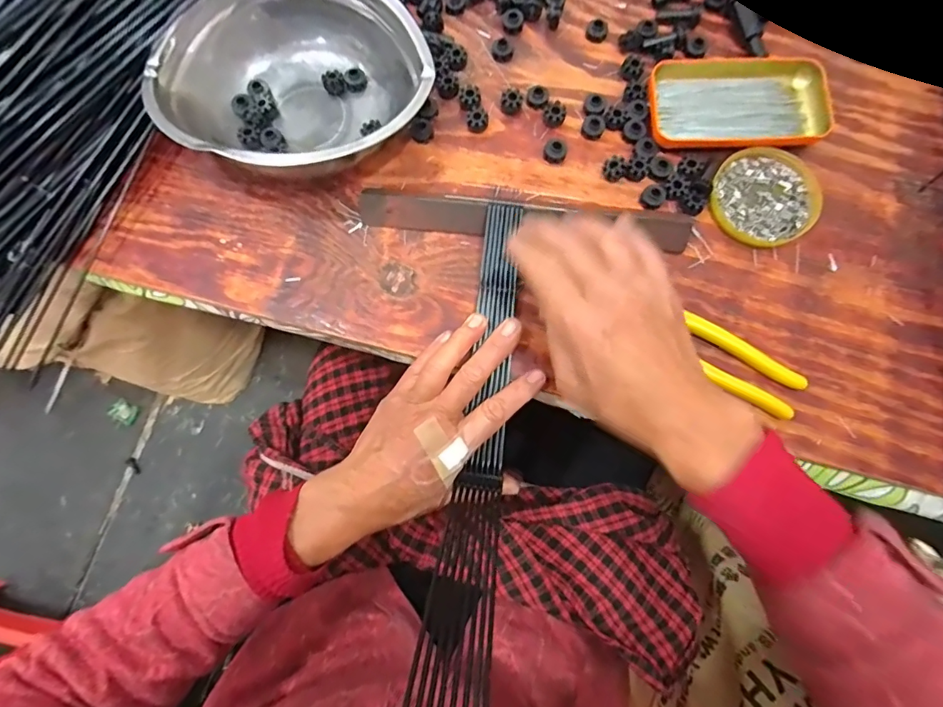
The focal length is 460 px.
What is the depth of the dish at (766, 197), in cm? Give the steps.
Endpoints: (709, 197), (822, 197)
True size ≈ 9.2 cm
Apparent size = 822 - 709 = 113 px
Distance = focal length · true size / apparent size = 460 · 9.2 / 113 = 37.5 cm
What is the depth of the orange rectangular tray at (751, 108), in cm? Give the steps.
Endpoints: (648, 104), (831, 100)
True size ≈ 15.3 cm
Apparent size = √((831 - 648)² + (104 - 100)²) = 183 px
Distance = focal length · true size / apparent size = 460 · 15.3 / 183 = 38.5 cm
